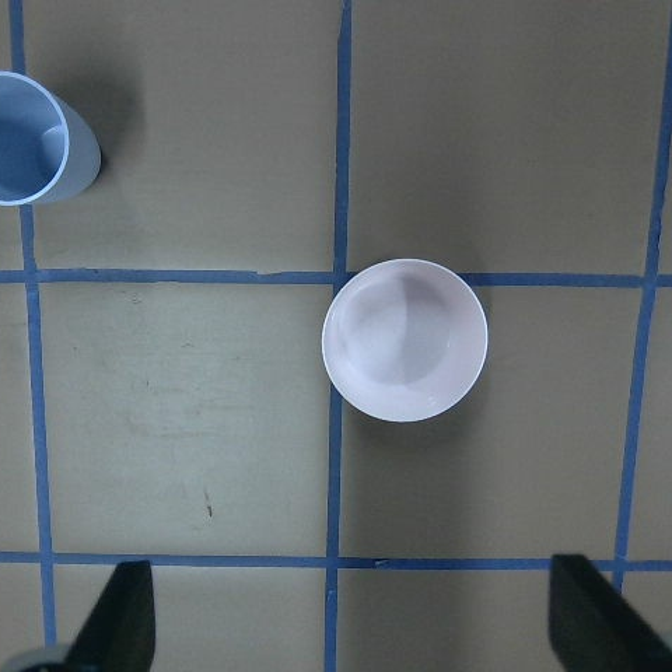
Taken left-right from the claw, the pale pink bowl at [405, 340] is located 69 mm to the right.
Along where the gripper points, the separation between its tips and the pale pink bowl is 347 mm.
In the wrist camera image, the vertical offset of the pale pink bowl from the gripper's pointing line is 17 mm up.
